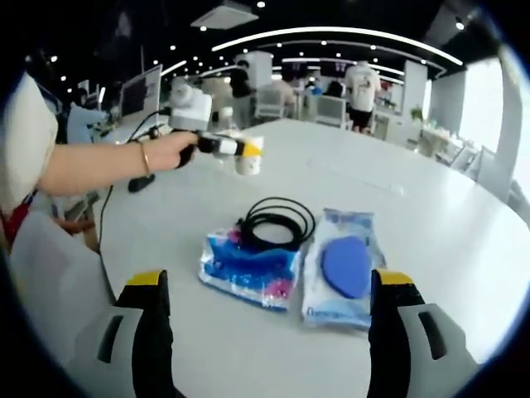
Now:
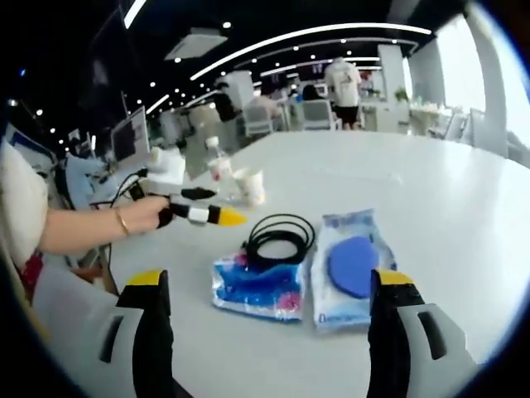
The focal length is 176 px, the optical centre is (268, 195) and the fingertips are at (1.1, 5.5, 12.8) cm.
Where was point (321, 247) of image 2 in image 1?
[318, 239]
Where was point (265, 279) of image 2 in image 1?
[258, 260]
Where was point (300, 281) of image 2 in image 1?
[295, 269]
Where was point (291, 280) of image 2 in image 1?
[285, 267]
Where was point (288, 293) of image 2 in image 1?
[279, 279]
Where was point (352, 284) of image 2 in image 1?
[343, 282]
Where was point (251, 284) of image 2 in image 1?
[242, 264]
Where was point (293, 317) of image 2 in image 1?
[280, 305]
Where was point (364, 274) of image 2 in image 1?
[356, 274]
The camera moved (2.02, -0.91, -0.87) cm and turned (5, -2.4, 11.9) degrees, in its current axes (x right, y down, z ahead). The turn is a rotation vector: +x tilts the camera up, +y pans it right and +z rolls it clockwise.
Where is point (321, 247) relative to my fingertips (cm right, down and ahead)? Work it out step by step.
Same point in image 1: (318, 239)
Lens distortion: small
Corrected for the turn = (318, 239) rotated by (-5, 2.4, -11.9) degrees = (337, 244)
Parallax in x = 337 - 321 = 16 px
Pixels from centre = 337 - 268 = 69 px
Depth = (focal length * move right - pixels from centre * move ahead) / parallax = (176 * 2.02 - 69 * (-0.87)) / 16 = (355.52 - (-60.03)) / 16 = 415.55 / 16 = 26.0 cm
Right of the camera ~ 8.4 cm
Down from the camera ~ 8.1 cm
Offset = (right, down, depth) - fingertips = (8.4, 8.1, 26.0) - (1.1, 5.5, 12.8) = (7.3, 2.6, 13.2) cm
Would closing now pinch that exact spot? no
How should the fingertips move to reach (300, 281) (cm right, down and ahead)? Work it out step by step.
Same point in image 1: (295, 269)
Lens distortion: small
Corrected for the turn = (295, 269) rotated by (-5, 2.4, -11.9) degrees = (321, 280)
Parallax in x = 321 - 300 = 21 px
Pixels from centre = 321 - 268 = 53 px
Depth = (focal length * move right - pixels from centre * move ahead) / parallax = (176 * 2.02 - 53 * (-0.87)) / 21 = (355.52 - (-46.11)) / 21 = 401.63 / 21 = 19.1 cm
Right of the camera ~ 3.9 cm
Down from the camera ~ 10.3 cm
Offset = (right, down, depth) - fingertips = (3.9, 10.3, 19.1) - (1.1, 5.5, 12.8) = (2.8, 4.8, 6.3) cm
Would closing now pinch that exact spot? no
